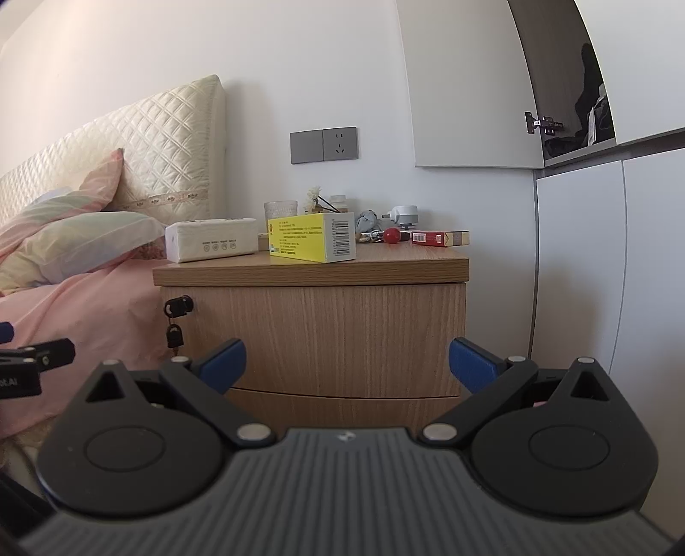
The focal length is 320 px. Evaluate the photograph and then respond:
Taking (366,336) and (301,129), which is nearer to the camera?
(366,336)

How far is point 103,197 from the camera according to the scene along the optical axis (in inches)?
23.81

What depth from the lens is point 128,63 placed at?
76.8 cm

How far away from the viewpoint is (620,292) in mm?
387

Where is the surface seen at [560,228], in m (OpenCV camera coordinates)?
(0.475, -0.081, 0.596)

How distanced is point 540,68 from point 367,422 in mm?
917

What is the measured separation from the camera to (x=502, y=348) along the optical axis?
2.550 ft

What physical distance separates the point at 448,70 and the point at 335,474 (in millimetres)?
851

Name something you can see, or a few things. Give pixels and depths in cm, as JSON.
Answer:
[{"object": "wooden nightstand", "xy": [351, 338], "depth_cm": 34.8}, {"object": "white tissue pack", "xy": [212, 240], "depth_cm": 43.2}, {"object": "yellow box", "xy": [300, 238], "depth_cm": 36.3}, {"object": "key", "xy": [174, 336], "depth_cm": 35.5}, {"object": "red cigarette pack", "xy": [439, 238], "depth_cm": 44.3}, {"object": "white wardrobe", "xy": [600, 265], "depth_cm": 44.9}]

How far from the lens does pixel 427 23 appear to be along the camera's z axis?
2.123ft

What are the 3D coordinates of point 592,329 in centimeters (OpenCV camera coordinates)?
(46.9, 12.6, 47.1)

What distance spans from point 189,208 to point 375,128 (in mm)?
488

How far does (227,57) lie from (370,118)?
1.563 feet

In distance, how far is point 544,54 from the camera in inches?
24.04

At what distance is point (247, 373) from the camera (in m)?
0.376

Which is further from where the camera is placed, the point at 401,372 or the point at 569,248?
the point at 569,248

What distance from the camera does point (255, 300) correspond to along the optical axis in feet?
1.174

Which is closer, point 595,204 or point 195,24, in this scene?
point 595,204
